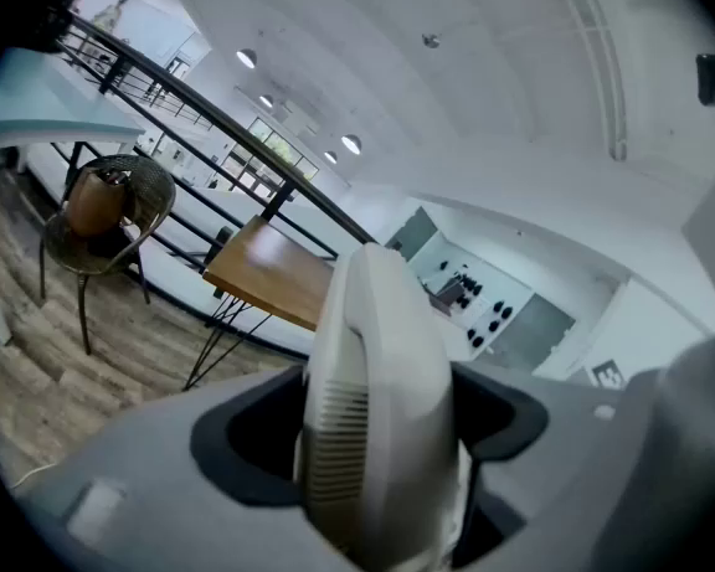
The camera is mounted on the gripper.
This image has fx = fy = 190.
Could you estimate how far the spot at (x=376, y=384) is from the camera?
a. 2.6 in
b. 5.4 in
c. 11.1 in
a.
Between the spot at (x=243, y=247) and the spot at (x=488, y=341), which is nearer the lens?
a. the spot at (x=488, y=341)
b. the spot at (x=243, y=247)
b.
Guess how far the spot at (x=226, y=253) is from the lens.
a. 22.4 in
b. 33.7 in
a.
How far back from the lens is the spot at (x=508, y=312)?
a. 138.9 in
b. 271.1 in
a.
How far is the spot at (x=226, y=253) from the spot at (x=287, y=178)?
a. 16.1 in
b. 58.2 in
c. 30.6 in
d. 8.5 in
c.
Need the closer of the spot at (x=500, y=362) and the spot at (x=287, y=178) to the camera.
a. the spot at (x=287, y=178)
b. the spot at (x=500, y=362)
a.
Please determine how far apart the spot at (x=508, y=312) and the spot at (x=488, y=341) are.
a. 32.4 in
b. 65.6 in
a.
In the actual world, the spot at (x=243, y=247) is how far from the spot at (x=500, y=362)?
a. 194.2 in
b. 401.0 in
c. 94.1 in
a.
